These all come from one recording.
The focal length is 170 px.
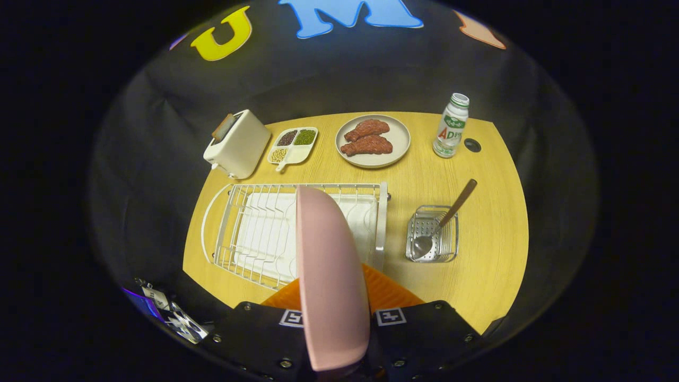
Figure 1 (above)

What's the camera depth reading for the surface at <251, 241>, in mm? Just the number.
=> 401
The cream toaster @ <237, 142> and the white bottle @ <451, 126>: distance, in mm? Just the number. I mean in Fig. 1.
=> 544
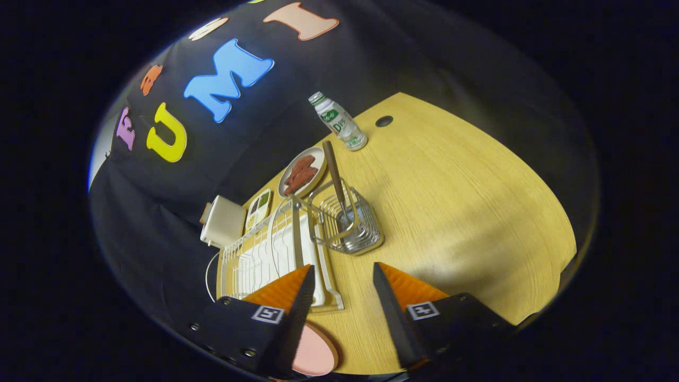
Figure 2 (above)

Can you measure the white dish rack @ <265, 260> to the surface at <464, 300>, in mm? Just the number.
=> 474
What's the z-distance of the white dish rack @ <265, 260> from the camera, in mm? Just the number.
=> 417
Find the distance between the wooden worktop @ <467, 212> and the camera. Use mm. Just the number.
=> 198
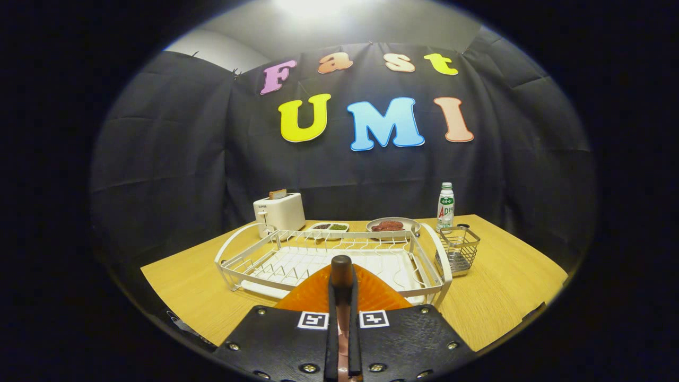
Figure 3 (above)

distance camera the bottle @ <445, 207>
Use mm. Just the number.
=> 511
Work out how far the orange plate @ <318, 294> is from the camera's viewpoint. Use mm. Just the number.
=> 94
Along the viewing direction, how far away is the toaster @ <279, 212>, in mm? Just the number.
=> 548
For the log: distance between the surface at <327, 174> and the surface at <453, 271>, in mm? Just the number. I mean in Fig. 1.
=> 393
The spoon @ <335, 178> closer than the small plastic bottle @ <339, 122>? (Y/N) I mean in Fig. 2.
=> Y.
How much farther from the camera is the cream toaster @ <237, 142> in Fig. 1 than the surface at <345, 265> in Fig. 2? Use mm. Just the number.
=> 138
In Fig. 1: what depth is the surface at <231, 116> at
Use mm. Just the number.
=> 413
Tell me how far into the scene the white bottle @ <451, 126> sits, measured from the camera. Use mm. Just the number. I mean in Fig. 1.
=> 277
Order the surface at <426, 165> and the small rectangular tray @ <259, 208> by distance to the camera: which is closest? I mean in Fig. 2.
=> surface at <426, 165>
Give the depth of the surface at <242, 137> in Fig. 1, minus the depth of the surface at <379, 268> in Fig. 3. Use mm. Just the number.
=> 69
